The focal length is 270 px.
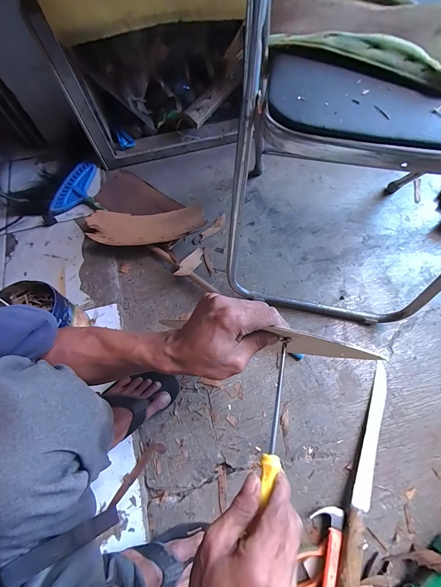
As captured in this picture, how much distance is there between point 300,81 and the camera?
0.354 meters

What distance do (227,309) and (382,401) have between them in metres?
0.523

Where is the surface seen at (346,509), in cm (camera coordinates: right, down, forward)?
(23.7, 40.7, 51.3)

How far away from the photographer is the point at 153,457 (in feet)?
1.901

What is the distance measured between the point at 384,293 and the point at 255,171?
0.524 meters

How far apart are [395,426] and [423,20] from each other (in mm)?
681

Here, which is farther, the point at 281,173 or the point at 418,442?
the point at 281,173

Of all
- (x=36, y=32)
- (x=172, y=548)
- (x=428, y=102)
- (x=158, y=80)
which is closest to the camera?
(x=428, y=102)

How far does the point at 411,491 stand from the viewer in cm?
53.6

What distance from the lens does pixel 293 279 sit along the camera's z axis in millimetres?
718

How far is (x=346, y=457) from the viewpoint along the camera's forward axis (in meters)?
0.562

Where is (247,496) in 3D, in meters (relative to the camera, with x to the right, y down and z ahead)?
(0.026, 0.194, 0.261)

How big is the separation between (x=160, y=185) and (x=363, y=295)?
26.47 inches

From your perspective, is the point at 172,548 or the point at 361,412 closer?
the point at 172,548

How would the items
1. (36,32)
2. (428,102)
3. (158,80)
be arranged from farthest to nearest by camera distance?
(158,80) → (36,32) → (428,102)

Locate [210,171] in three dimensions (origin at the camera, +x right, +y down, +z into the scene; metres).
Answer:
(-0.033, -0.393, 0.877)

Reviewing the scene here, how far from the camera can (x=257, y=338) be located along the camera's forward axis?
1.001 feet

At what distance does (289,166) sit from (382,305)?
0.503m

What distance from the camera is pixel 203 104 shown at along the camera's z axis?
83.5 cm

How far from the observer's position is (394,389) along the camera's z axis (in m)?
0.609

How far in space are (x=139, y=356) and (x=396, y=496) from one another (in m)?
0.591

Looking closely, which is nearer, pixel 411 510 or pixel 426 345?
pixel 411 510

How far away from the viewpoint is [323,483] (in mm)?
548
